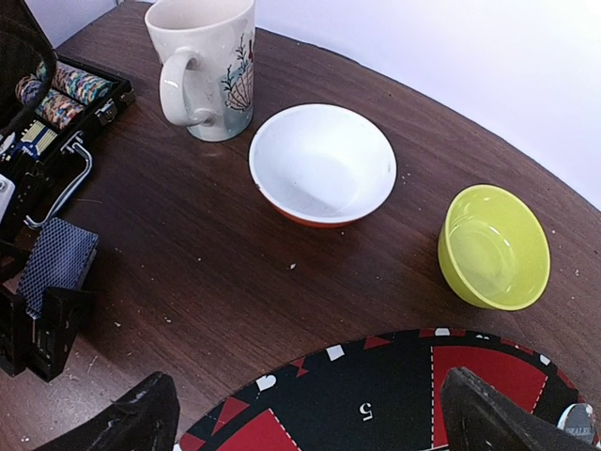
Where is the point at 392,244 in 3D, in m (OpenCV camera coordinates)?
(0.078, 0.020, 0.279)

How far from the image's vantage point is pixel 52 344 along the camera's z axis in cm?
15.8

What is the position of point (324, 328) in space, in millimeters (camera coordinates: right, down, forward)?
(15, 83, 243)

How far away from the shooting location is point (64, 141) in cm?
26.7

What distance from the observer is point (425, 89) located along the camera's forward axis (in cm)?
37.7

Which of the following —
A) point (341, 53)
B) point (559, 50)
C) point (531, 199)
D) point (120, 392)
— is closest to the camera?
point (120, 392)

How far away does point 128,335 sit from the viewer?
0.737 ft

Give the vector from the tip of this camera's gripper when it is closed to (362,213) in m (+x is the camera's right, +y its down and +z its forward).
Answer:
(0.040, -0.061, 0.133)

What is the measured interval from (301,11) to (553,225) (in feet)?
1.422

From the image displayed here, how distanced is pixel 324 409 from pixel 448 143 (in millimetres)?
307

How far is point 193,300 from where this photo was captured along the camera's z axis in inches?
9.61

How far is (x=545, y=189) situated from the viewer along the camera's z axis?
32.8 cm

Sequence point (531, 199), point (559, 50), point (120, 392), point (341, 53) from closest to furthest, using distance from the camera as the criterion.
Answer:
point (120, 392), point (559, 50), point (531, 199), point (341, 53)

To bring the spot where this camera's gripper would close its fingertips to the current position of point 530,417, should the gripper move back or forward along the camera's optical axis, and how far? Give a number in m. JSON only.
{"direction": "back", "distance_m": 0.037}

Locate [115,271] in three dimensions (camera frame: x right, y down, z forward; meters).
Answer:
(-0.168, 0.043, 0.248)

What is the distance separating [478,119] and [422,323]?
0.281 metres

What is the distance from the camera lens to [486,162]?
0.335m

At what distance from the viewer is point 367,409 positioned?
21.3 cm

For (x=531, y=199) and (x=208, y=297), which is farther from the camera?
(x=531, y=199)

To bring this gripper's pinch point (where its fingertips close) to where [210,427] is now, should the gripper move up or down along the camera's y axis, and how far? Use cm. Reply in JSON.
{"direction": "down", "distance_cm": 9.8}

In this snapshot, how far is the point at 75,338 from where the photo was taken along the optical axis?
216mm

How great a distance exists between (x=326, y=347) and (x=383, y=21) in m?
0.372

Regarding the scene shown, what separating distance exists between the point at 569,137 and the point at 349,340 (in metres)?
0.365

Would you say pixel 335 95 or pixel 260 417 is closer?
pixel 260 417

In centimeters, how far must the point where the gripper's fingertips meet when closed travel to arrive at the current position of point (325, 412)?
14.8

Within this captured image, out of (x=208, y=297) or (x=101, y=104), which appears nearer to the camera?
(x=208, y=297)

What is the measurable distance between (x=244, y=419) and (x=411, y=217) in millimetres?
228
